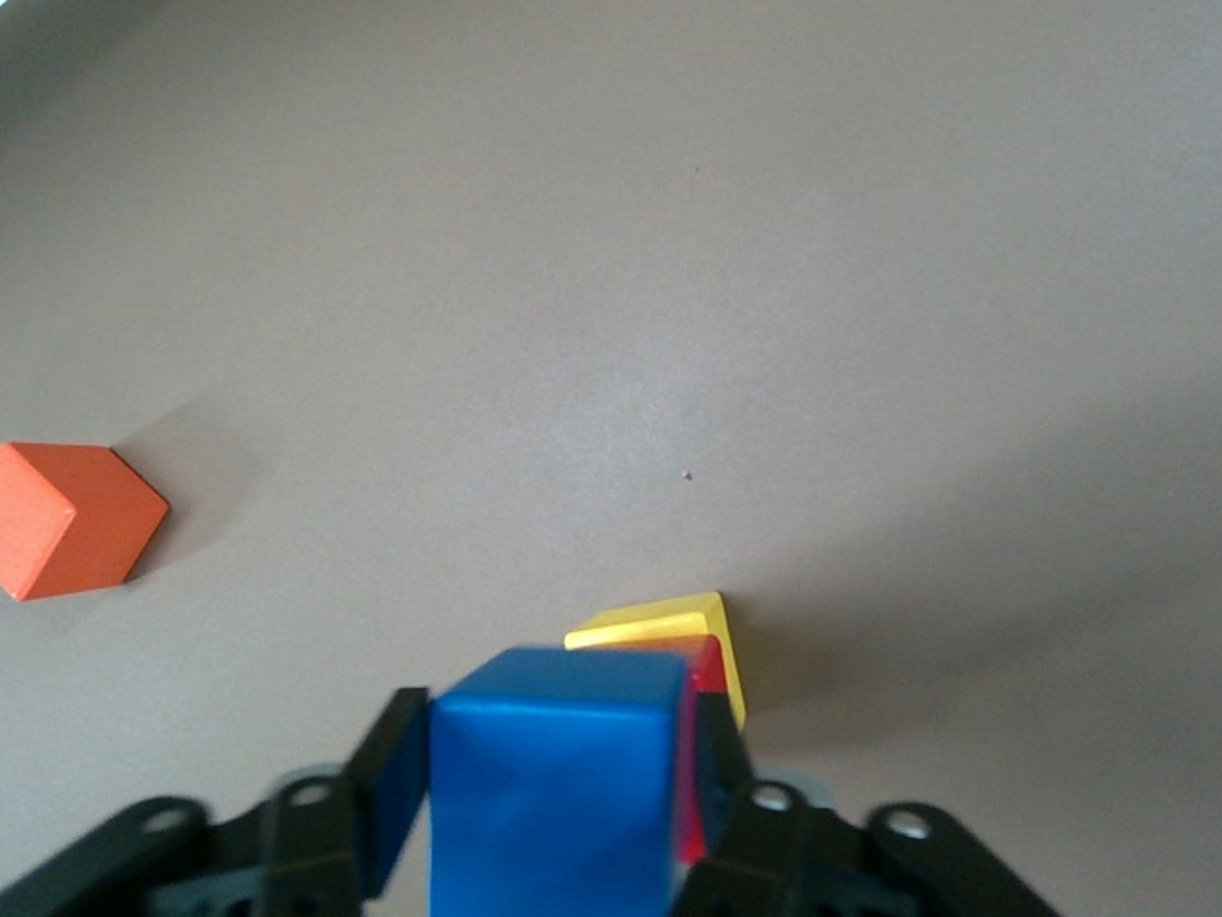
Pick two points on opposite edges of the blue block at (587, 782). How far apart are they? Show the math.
True size ≈ 4.8 cm
Endpoints: (430, 782), (686, 782)
Size in pixels = 686 − 430 = 256 px
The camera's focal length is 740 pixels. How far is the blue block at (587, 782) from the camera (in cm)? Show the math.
Depth = focal length × true size / size in pixels = 740 × 4.8 / 256 = 13.9 cm
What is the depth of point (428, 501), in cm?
31.6
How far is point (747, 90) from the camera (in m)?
0.288
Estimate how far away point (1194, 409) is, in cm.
24.8
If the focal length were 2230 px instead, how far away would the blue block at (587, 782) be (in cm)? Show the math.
Depth = focal length × true size / size in pixels = 2230 × 4.8 / 256 = 41.8 cm
